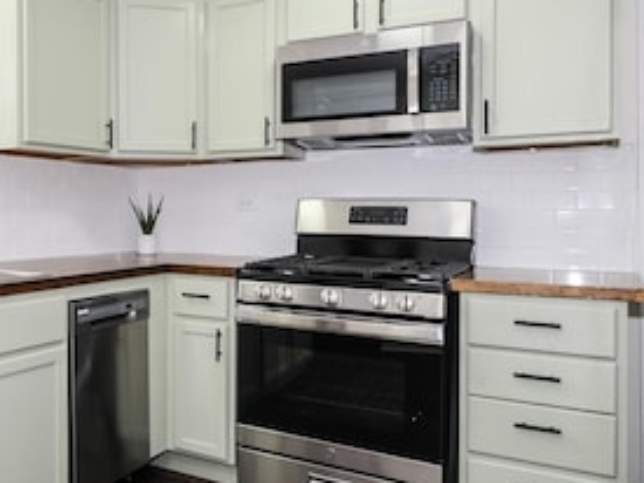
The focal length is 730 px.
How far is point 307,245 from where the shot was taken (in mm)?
3517

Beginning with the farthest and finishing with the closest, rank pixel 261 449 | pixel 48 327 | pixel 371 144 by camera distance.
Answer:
pixel 371 144 → pixel 261 449 → pixel 48 327

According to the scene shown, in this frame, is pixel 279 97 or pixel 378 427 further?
pixel 279 97

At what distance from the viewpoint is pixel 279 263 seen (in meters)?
3.06

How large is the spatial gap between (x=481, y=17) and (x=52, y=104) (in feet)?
5.70

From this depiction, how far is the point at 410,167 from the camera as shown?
3463mm

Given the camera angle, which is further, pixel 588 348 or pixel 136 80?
pixel 136 80

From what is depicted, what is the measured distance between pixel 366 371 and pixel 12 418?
128cm

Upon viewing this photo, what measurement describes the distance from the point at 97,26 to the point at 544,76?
1.89 m

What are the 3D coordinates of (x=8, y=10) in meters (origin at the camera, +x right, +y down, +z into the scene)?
(-1.27, -0.93, 2.85)

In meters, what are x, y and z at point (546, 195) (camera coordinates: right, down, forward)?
(0.89, -0.17, 3.25)

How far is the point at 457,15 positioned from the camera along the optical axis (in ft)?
9.92

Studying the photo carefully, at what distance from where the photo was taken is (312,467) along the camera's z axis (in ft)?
9.27

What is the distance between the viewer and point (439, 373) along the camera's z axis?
8.62 feet

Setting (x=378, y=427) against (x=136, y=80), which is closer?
(x=378, y=427)

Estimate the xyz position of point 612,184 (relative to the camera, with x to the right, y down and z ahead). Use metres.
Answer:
(1.10, -0.21, 3.17)

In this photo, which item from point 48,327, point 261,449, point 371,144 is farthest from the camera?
point 371,144

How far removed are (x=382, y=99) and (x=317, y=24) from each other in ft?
1.59

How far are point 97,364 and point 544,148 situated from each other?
6.55ft

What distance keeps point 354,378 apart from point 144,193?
73.7 inches

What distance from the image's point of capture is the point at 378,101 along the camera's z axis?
3.06 metres

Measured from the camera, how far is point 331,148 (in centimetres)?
357

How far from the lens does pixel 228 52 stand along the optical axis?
11.2 feet
